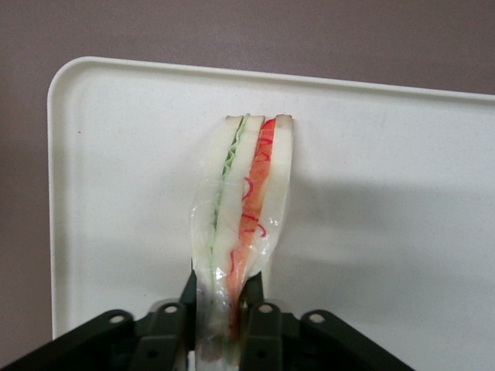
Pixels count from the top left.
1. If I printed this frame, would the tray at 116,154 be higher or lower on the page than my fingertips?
higher
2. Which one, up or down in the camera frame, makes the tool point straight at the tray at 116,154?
up
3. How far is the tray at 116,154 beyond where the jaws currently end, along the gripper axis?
around 2.8 in
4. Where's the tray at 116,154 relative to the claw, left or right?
left
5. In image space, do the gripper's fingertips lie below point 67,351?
no
